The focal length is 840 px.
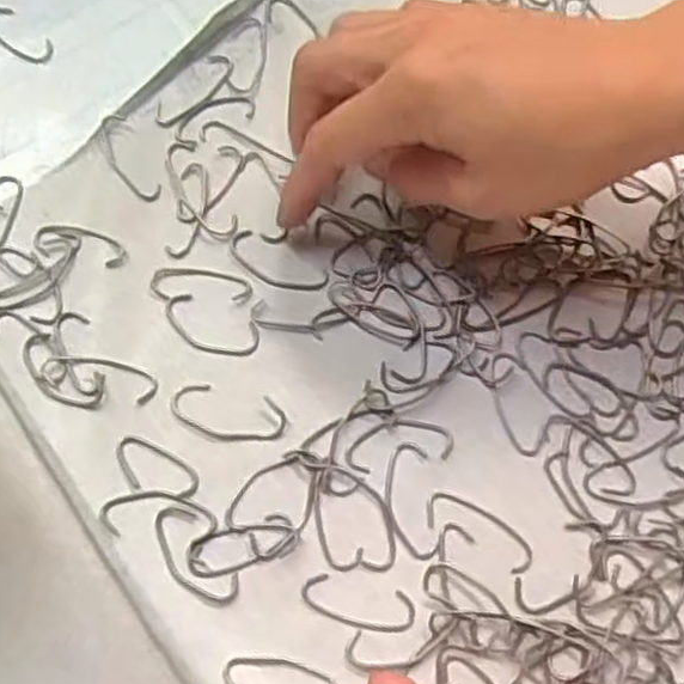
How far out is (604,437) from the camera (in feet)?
0.958

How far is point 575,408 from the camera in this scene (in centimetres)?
29.5

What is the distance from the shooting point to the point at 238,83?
0.341 meters

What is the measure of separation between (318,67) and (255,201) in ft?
0.202

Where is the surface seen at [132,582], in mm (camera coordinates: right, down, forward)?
(-69, 79, 278)

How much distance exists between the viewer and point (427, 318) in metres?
0.307

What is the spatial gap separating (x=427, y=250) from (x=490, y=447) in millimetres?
77

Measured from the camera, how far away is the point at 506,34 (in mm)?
251

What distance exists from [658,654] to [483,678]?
56 millimetres

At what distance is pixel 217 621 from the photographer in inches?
10.77

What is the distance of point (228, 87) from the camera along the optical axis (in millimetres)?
340

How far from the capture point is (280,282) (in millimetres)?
312

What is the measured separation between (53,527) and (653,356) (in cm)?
21.7

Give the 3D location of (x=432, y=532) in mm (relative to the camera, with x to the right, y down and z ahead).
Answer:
(30, 64, 283)

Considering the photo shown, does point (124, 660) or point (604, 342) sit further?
point (604, 342)

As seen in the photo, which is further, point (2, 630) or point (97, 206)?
point (97, 206)

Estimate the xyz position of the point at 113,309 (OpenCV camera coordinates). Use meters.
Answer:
(-0.084, -0.012, 0.309)

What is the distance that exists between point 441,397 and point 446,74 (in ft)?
0.364

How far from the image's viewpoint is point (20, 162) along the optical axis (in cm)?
33.1

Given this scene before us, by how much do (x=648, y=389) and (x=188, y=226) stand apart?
0.179 meters
